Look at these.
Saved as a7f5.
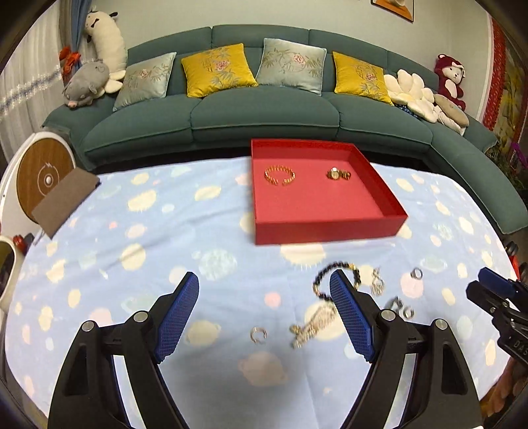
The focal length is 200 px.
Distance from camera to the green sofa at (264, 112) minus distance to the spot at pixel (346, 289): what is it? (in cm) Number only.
73
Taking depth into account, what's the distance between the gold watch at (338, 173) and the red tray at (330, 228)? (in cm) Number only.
18
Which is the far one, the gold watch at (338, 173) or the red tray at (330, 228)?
gold watch
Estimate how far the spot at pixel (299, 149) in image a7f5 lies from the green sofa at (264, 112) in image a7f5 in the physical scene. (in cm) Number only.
51
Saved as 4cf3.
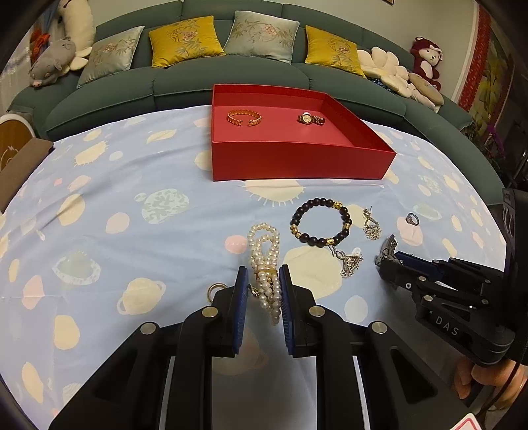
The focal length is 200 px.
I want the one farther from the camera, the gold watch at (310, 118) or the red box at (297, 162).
gold watch
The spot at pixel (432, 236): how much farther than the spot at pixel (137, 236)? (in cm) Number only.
5
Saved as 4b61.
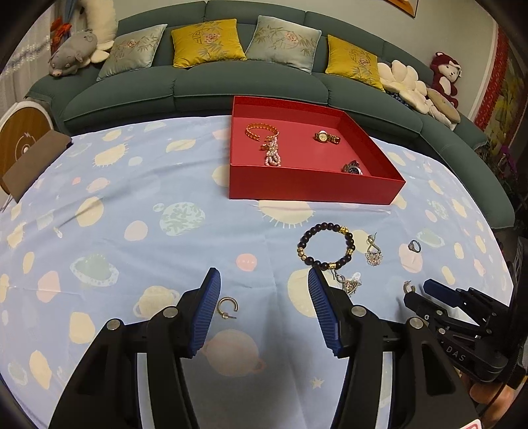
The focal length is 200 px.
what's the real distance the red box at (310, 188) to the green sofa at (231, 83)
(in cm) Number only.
75
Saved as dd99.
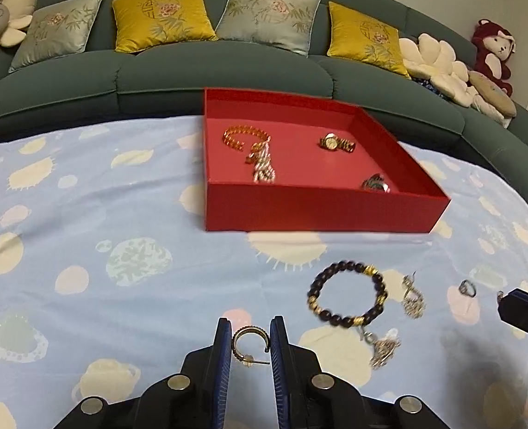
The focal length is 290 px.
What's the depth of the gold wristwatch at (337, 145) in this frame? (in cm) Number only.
38
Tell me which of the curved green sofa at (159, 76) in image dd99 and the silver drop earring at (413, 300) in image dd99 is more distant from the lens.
curved green sofa
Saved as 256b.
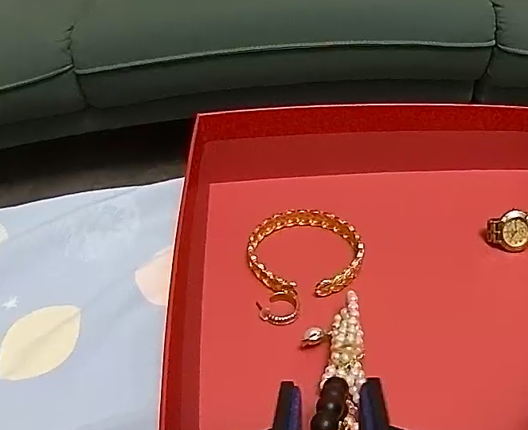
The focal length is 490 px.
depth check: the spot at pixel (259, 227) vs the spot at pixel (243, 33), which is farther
spot at pixel (243, 33)
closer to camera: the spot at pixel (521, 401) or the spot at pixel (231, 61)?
spot at pixel (521, 401)
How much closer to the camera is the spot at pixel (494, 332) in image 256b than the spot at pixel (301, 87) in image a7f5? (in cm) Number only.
83
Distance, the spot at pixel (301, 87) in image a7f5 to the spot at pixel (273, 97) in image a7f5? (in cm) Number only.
30
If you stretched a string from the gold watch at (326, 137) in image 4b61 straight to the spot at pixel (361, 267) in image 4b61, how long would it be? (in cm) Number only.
26
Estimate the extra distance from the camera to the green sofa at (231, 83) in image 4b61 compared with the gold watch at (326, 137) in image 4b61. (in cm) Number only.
36
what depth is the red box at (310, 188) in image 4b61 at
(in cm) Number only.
23
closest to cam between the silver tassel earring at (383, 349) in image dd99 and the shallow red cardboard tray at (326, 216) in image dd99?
silver tassel earring
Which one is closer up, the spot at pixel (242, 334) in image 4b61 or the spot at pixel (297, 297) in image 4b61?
spot at pixel (242, 334) in image 4b61
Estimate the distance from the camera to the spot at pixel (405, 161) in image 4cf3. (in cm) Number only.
33
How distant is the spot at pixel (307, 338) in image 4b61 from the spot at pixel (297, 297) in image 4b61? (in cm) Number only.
4
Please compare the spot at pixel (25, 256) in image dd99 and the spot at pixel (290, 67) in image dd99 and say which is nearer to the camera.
spot at pixel (25, 256) in image dd99
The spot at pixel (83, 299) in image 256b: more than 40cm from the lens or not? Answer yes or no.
No.
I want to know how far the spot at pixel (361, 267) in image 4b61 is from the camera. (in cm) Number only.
20
